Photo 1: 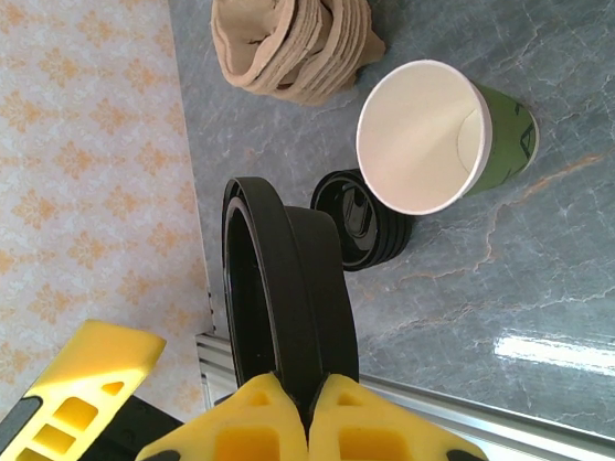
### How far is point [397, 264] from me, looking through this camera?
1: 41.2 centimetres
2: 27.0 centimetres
1: 41.2 centimetres

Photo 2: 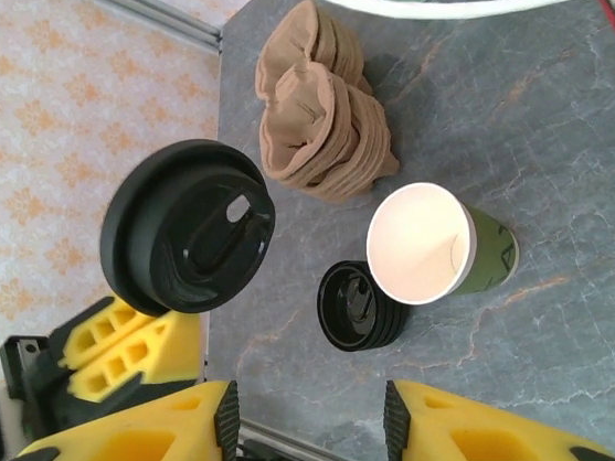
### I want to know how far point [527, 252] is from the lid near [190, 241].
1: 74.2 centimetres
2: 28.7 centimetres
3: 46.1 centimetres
2: 28.7 centimetres

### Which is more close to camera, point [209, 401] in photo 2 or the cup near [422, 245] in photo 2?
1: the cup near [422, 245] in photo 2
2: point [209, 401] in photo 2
2: point [209, 401] in photo 2

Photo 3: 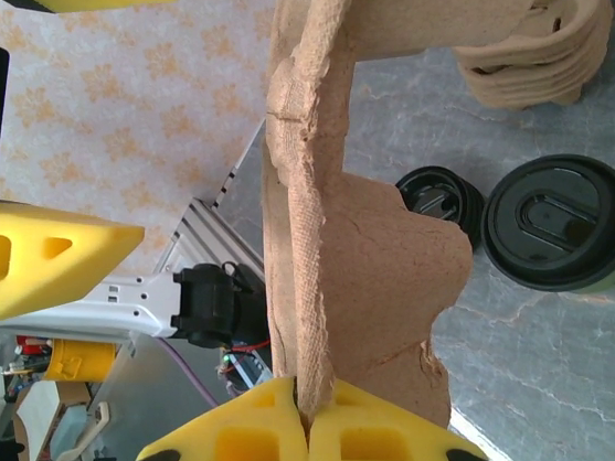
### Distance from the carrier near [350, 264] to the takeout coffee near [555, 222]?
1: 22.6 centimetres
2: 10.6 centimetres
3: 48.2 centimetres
1: 22.6 centimetres

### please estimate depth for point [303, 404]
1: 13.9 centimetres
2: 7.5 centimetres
2: 7.5 centimetres

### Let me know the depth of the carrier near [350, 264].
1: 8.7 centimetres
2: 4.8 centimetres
1: 8.7 centimetres

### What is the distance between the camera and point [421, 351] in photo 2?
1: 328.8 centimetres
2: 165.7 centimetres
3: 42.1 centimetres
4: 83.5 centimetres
3: 42.1 centimetres

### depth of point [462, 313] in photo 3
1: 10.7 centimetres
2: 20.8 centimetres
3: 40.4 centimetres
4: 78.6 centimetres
3: 40.4 centimetres

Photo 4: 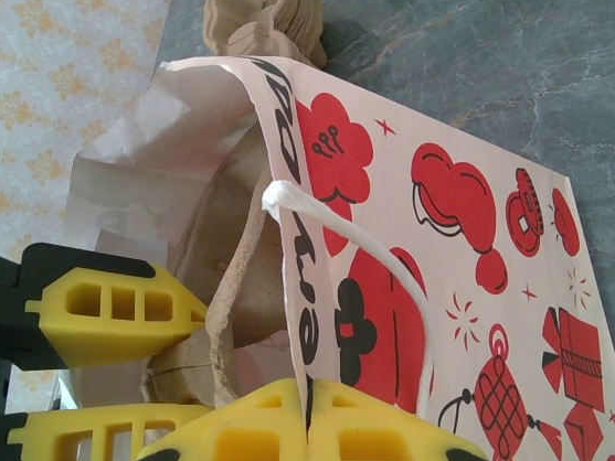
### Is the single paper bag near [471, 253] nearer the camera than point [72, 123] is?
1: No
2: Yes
2: Yes

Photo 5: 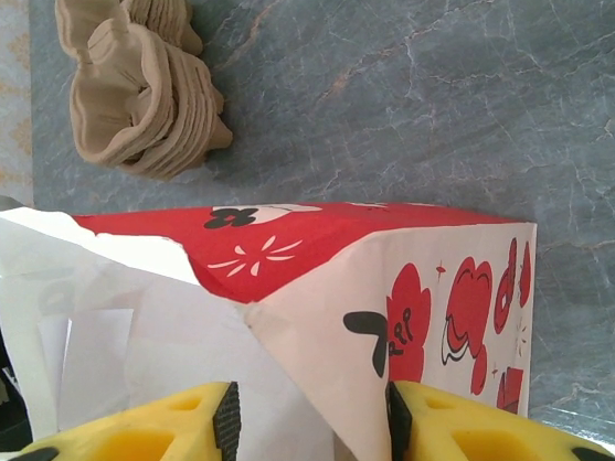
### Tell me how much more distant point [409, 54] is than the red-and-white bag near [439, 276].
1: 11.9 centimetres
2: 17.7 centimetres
2: 17.7 centimetres

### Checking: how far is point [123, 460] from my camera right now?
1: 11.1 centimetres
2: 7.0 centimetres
2: 7.0 centimetres

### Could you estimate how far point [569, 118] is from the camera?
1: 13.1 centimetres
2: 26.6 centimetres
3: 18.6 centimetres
2: 26.6 centimetres

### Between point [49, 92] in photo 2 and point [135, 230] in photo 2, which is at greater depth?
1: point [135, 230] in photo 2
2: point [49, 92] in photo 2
2: point [49, 92] in photo 2

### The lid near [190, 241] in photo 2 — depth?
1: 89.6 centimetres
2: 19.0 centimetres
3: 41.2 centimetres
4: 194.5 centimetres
2: 19.0 centimetres

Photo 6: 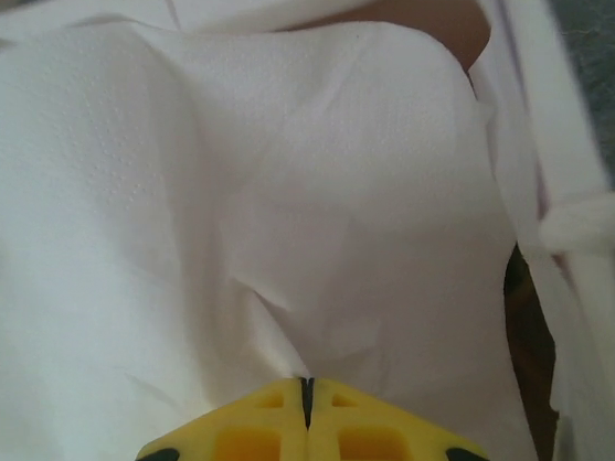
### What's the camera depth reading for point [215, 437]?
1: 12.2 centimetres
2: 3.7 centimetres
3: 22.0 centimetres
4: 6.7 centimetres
4: 6.7 centimetres

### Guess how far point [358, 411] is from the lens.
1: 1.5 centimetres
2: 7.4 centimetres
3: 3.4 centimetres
2: 7.4 centimetres

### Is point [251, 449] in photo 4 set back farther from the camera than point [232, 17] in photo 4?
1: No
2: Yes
1: No

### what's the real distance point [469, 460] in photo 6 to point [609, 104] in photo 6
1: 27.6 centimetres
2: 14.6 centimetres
1: 27.6 centimetres

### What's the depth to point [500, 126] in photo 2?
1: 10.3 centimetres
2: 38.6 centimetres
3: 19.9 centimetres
2: 38.6 centimetres

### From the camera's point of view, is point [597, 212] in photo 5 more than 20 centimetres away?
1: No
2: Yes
2: Yes

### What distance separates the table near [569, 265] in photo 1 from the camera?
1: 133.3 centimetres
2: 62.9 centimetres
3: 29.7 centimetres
3: 29.7 centimetres

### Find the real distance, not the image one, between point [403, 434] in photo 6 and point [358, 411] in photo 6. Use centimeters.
0.9 centimetres

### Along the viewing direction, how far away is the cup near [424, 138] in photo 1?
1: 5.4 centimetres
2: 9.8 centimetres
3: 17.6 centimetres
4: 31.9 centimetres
4: 31.9 centimetres

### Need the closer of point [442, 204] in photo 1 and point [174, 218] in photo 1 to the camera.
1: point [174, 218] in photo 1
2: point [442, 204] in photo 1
2: point [442, 204] in photo 1

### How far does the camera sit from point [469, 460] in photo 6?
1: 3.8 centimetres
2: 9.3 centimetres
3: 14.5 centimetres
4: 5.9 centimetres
4: 5.9 centimetres

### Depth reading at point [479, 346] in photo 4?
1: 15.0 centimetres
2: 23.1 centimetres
1: 15.0 centimetres

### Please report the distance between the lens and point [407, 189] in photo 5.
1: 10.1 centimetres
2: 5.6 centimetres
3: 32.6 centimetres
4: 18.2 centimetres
3: 32.6 centimetres

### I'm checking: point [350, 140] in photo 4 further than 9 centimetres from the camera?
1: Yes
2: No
1: Yes

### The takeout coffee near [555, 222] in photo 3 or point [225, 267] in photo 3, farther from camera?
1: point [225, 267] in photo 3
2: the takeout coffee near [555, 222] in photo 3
1: point [225, 267] in photo 3

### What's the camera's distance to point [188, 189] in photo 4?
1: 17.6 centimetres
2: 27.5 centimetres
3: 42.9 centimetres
1: 17.6 centimetres

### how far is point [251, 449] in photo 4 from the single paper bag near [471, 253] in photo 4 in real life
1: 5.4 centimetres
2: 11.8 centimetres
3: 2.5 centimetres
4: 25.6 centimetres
2: 11.8 centimetres

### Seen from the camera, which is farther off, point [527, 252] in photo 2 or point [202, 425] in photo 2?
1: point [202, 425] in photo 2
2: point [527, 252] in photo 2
2: point [527, 252] in photo 2

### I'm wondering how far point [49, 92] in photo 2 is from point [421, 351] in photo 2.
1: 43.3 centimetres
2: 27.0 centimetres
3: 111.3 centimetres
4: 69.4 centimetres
4: 69.4 centimetres

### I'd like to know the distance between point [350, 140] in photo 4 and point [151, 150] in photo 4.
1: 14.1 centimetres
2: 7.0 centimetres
2: 7.0 centimetres

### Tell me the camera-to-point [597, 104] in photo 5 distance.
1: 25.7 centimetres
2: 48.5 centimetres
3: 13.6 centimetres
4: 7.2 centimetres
1: 25.7 centimetres

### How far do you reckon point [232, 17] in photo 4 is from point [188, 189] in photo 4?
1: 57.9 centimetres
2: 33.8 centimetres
2: 33.8 centimetres

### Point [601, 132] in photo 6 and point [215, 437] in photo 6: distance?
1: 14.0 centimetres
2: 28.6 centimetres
2: 28.6 centimetres

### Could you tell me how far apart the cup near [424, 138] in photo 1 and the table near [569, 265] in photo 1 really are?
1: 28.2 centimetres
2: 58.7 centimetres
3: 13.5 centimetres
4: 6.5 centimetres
3: 13.5 centimetres

